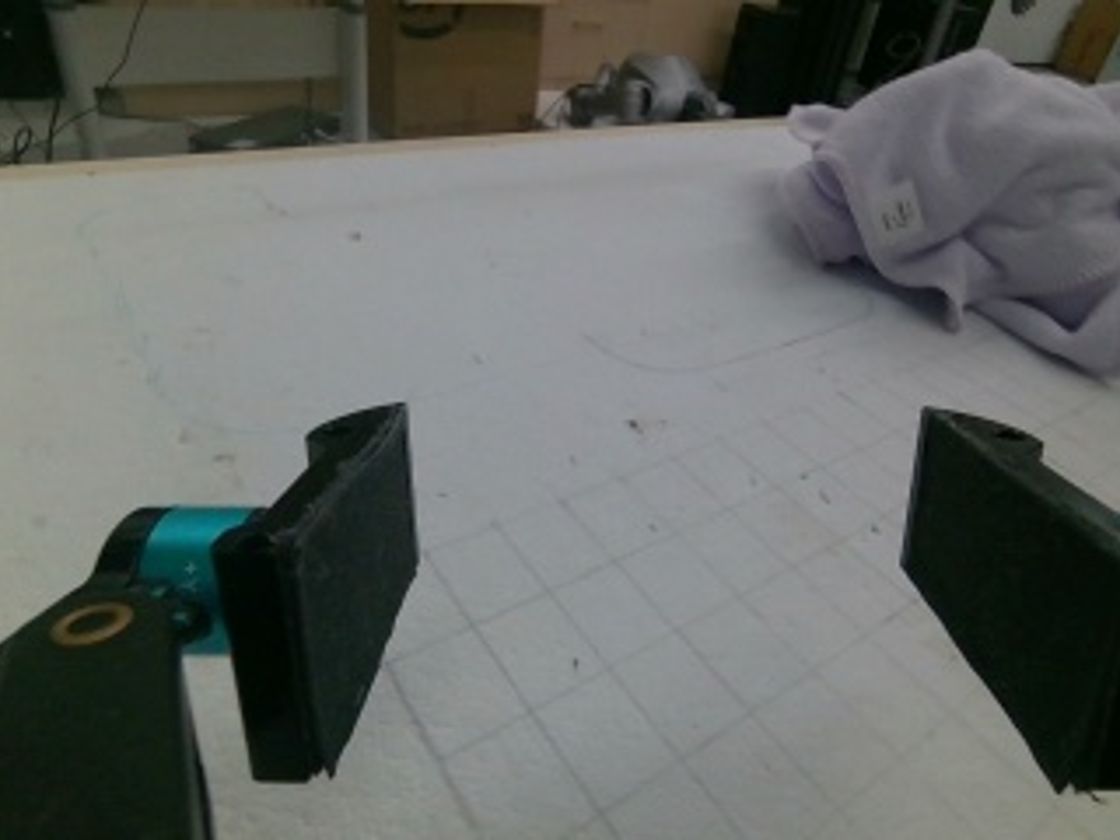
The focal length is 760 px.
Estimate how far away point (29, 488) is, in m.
0.178
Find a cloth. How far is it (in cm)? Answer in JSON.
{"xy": [981, 176], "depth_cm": 32.2}
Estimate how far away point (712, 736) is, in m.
0.151
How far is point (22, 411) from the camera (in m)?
0.199
